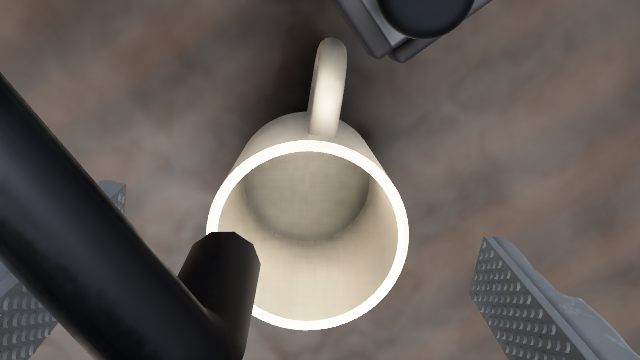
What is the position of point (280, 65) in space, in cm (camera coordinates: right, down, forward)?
(-1.9, -5.6, 28.0)

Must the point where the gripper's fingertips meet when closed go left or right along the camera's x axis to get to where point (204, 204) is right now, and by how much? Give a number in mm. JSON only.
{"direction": "left", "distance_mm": 55}

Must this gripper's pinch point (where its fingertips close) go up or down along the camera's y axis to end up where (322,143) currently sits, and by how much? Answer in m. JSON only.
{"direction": "up", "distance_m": 0.035}

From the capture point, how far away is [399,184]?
29.8 cm

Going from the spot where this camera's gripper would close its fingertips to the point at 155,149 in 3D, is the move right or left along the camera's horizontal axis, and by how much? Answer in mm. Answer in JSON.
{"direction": "left", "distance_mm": 78}

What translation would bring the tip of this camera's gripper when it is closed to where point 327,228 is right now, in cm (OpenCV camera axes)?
(1.0, 0.3, 9.0)

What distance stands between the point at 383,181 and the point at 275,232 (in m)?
0.105

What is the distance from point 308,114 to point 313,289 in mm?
81

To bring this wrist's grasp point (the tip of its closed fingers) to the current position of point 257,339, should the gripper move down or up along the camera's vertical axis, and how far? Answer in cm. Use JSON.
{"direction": "down", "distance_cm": 6.8}

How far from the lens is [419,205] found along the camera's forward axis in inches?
11.88

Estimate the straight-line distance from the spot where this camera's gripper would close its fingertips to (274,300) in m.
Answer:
0.039

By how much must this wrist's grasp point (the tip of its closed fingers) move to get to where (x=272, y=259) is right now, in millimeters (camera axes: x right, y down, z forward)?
(-16, 15, 59)

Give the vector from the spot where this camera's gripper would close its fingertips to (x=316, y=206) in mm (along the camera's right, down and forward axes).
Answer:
(4, -8, 87)

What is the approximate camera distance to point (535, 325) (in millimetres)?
157

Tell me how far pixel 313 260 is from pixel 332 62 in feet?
0.347

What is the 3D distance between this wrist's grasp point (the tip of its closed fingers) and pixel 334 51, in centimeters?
7.1

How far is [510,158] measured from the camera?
29.6 centimetres

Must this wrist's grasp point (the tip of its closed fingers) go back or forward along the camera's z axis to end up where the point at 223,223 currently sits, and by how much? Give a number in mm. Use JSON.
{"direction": "forward", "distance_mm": 20}

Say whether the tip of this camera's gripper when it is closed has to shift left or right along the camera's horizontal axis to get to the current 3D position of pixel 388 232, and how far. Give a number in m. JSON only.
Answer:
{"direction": "right", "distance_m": 0.034}

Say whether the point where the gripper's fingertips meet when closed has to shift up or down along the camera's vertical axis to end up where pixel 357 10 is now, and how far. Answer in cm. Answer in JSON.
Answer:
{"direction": "up", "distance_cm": 7.0}
